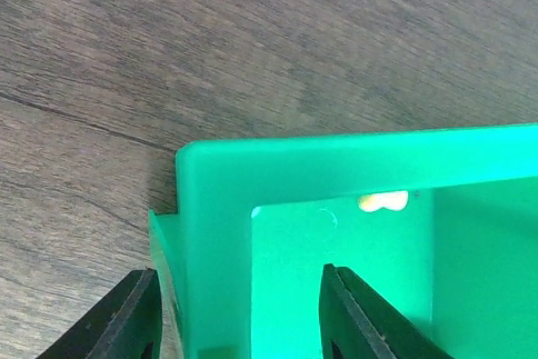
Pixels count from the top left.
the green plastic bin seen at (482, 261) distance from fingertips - 10.3 centimeters
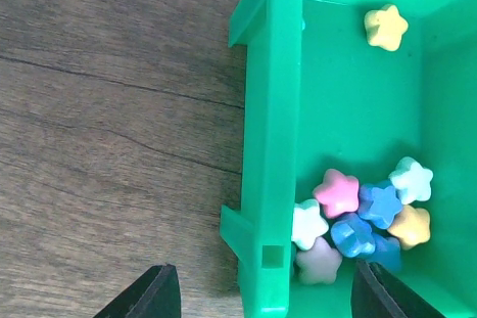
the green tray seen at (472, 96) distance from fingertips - 14.4 centimeters
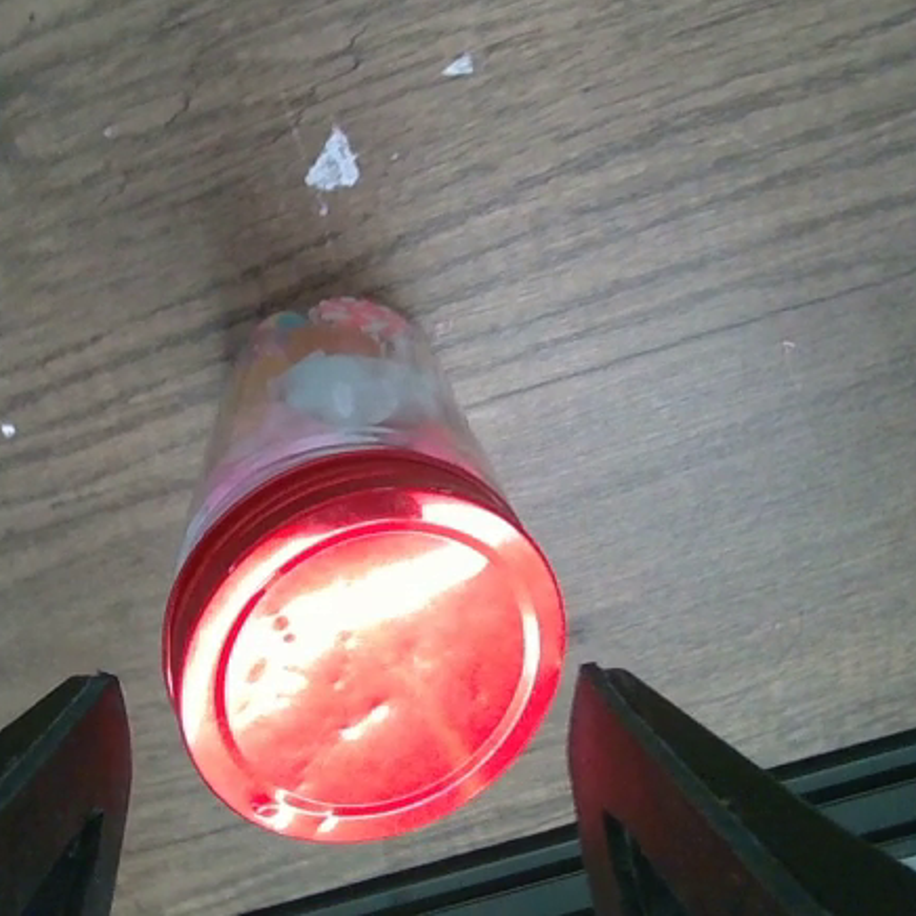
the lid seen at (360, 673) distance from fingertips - 3.0 centimeters
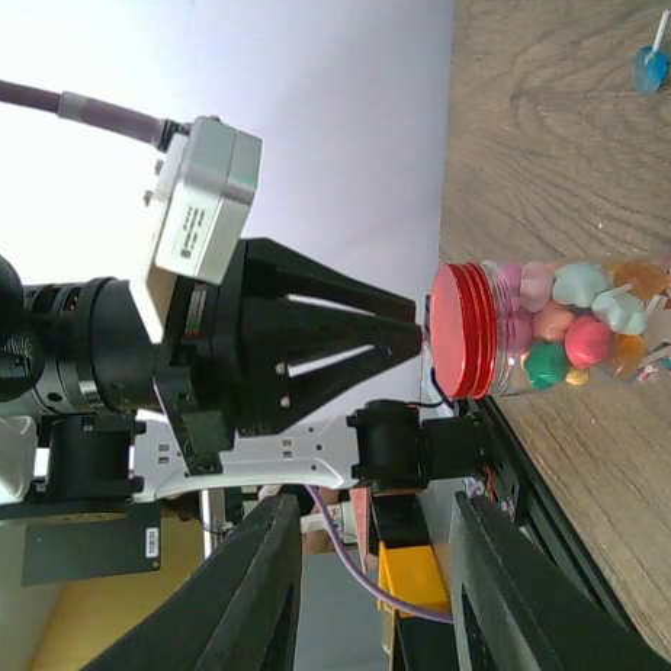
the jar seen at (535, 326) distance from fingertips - 16.9 centimeters
